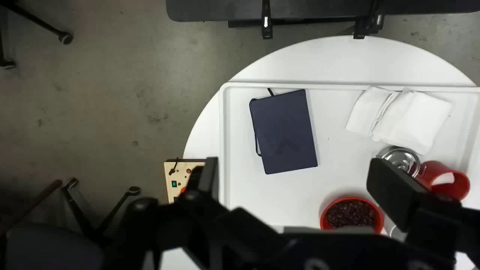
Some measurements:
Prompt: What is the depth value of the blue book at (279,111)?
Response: roughly 72.1 cm

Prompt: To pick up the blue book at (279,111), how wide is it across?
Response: roughly 14.7 cm

